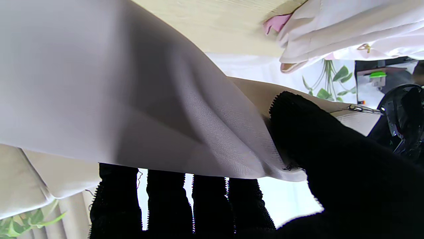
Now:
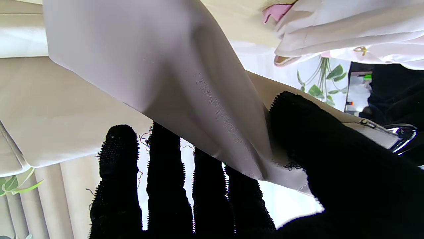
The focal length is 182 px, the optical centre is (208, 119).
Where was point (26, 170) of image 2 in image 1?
[51, 202]
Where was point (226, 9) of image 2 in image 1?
[229, 27]
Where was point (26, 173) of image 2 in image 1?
[50, 205]
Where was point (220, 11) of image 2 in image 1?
[223, 29]
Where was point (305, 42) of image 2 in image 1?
[310, 46]
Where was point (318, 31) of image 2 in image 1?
[321, 34]
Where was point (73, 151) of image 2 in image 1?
[94, 179]
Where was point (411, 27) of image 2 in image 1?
[414, 18]
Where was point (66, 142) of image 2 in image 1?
[87, 170]
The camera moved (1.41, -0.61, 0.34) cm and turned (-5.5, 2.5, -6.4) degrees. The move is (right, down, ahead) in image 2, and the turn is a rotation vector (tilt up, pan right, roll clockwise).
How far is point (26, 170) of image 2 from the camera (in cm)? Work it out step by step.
In image 1: (51, 202)
Lens distortion: small
With the camera's turn undone = (51, 202) rotated by (5.5, -2.5, 6.4) degrees = (35, 166)
Disparity in x = 35 - 26 = 9 px, too small to triangulate
Depth by eye ≈ 34.4 cm
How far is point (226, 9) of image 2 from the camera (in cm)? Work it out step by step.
In image 1: (229, 27)
Lens distortion: small
With the camera's turn undone = (229, 27) rotated by (5.5, -2.5, 6.4) degrees = (234, 7)
Disparity in x = 234 - 226 = 8 px, too small to triangulate
Depth by eye ≈ 35.1 cm
